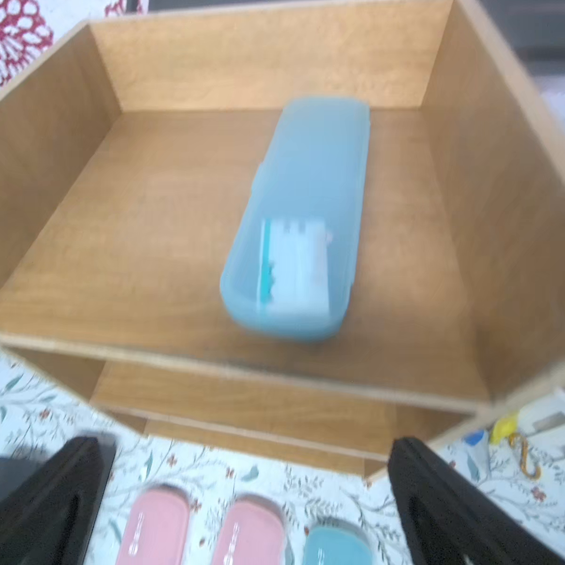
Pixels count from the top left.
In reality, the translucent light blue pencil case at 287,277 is 7.4 cm wide.
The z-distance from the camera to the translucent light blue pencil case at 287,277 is 17.6 cm.
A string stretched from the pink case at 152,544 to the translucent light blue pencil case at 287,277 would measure 41.0 cm.
